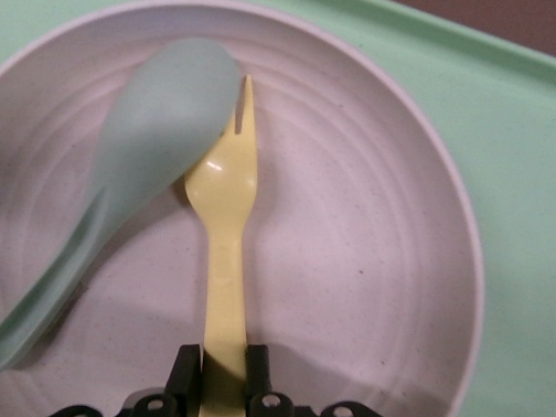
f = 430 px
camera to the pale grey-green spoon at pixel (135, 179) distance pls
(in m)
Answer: 0.155 m from the camera.
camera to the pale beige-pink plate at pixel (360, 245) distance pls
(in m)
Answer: 0.171 m from the camera.
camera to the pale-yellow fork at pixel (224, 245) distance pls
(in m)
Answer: 0.156 m from the camera.
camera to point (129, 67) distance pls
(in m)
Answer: 0.157 m from the camera.
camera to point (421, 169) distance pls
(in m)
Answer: 0.161 m from the camera.
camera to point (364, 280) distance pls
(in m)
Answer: 0.172 m from the camera.
